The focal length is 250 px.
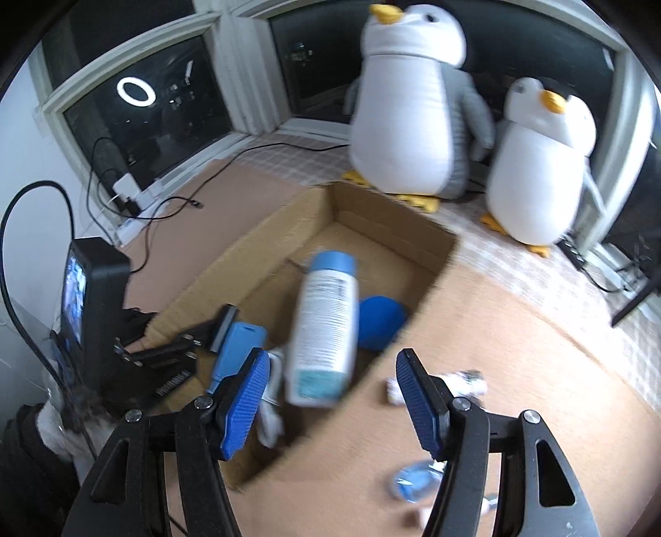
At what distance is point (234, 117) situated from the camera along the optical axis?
0.51 m

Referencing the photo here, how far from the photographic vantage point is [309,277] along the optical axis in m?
0.22

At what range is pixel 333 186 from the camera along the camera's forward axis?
27.0cm

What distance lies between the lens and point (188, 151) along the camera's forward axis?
0.48 m

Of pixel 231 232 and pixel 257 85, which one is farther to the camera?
pixel 257 85

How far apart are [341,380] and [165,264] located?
0.32 meters

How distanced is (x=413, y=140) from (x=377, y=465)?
32.4 centimetres

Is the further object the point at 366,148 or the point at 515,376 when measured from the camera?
the point at 366,148

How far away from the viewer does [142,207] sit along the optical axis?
39.1 centimetres

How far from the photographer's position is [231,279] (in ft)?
0.80

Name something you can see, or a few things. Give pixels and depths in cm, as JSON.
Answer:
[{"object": "stand", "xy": [237, 347], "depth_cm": 22.5}, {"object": "patterned lighter", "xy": [458, 382], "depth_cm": 18.0}]

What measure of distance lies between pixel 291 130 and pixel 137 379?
588 millimetres

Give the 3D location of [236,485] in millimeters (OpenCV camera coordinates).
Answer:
(-81, 169, 159)

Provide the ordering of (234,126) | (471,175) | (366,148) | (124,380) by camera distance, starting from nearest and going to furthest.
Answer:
(124,380)
(366,148)
(471,175)
(234,126)

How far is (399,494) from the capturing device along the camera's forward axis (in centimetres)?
14.7

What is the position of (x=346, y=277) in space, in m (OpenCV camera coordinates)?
(0.013, -0.009, 0.219)

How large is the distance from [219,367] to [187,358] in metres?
0.05

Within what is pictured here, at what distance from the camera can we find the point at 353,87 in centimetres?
28.9
